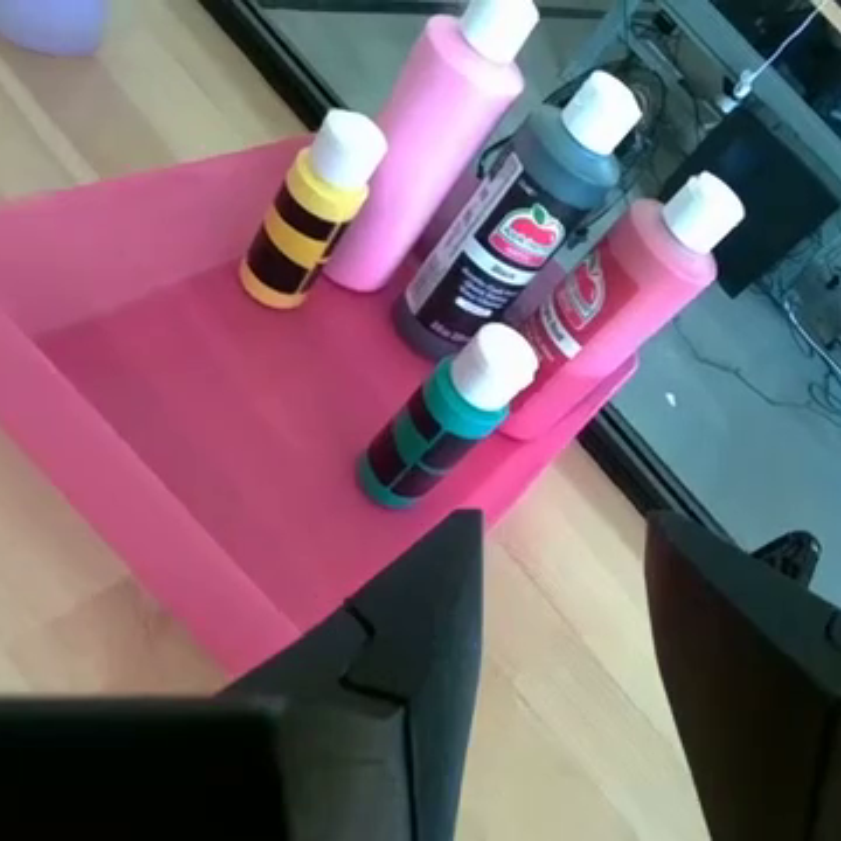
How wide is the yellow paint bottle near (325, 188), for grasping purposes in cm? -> 3.2cm.
